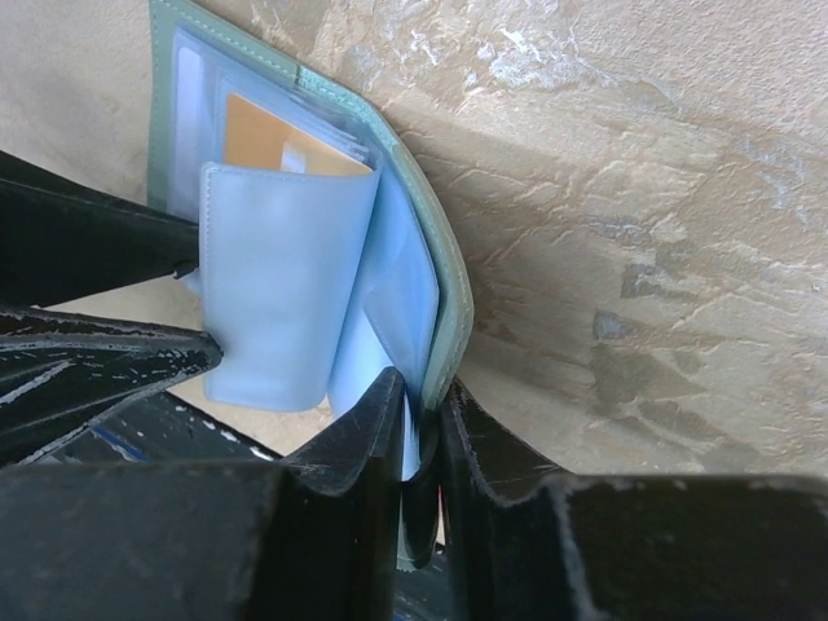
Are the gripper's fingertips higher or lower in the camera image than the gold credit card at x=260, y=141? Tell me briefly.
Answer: The gripper's fingertips are lower in the camera image.
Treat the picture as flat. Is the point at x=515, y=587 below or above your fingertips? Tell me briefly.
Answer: The point at x=515, y=587 appears below the fingertips in the picture.
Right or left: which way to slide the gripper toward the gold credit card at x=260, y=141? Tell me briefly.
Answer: Relative to the end effector, the gold credit card at x=260, y=141 falls on the left.
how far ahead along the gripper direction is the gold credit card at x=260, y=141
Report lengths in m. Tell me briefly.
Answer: The approach-axis offset between the TCP and the gold credit card at x=260, y=141 is 0.056 metres.
